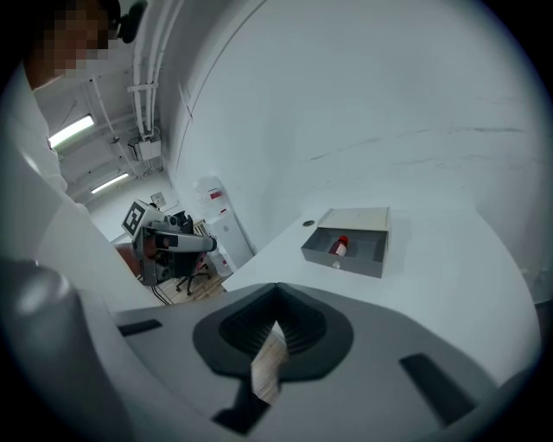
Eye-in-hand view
What's the spatial distance between the surface at (287, 271) and the surface at (211, 200) in cm?

Close to 112.3 cm.

Checking: how far is the surface at (168, 211) from my camera right now in cm?

Somewhere near 343.9 cm.

How far into the scene is the surface at (287, 271), counting from the camera in cm?

The depth is 39.7 cm.

I'm wondering how far the surface at (221, 189) is from the surface at (361, 179). Measure in cm.

That's roughly 121.7 cm.

How far away does the surface at (221, 189) sit from the point where this was shot in cm?

126.6 cm.

How far are the surface at (168, 211) and the surface at (304, 190) from each other in cm?

Roughly 448.7 cm in a straight line.

